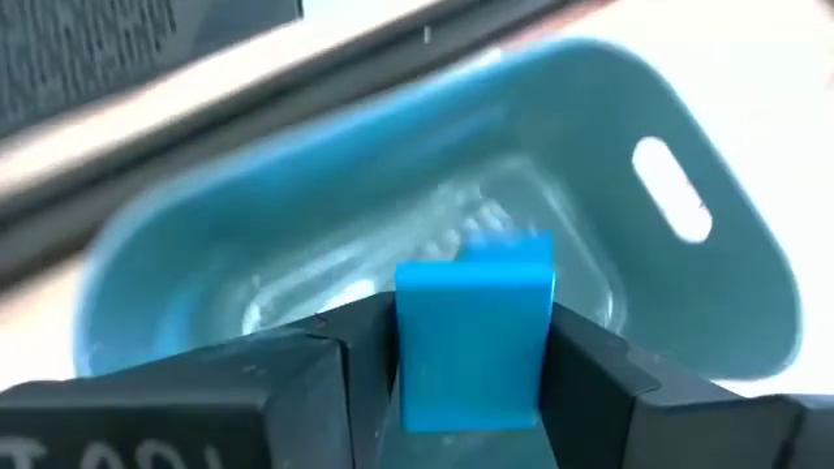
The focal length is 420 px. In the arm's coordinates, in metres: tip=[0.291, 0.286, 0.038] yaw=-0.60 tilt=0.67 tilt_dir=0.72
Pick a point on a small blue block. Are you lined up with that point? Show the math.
Small blue block: pixel (472, 341)
Spot straight below the gripper: (460, 312)
Error right in the image ≈ -0.004 m
Error up in the image ≈ -0.009 m
Image right, in the arm's axes = (cos(yaw), sin(yaw)) = (cos(-0.60), sin(-0.60)) = (0.825, -0.565)
Image up, in the arm's axes = (-sin(yaw), cos(yaw)) = (0.565, 0.825)
Move = error right × image right + error up × image up = -0.004 × (0.825, -0.565) + (-0.009) × (0.565, 0.825) = (-0.008, -0.005) m
Target = tip + move = (0.291, 0.286) + (-0.008, -0.005) = (0.283, 0.281) m
Distance to move = √((-0.008)² + (-0.005)²) = 0.009 m
Lined up (within 0.02 m)? 0.009 < 0.02, so yes
